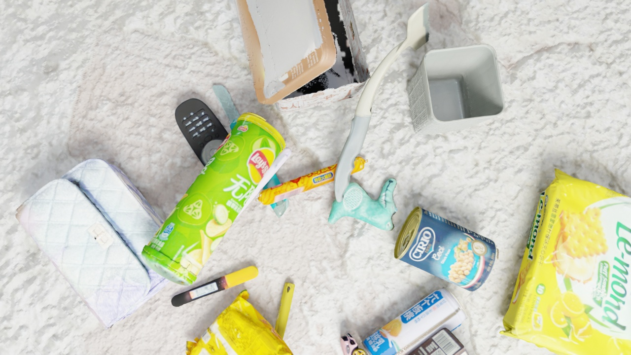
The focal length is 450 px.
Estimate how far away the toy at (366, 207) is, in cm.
62.0
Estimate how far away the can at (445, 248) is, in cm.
59.3
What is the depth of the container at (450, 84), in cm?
59.3
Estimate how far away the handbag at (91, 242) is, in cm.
58.0
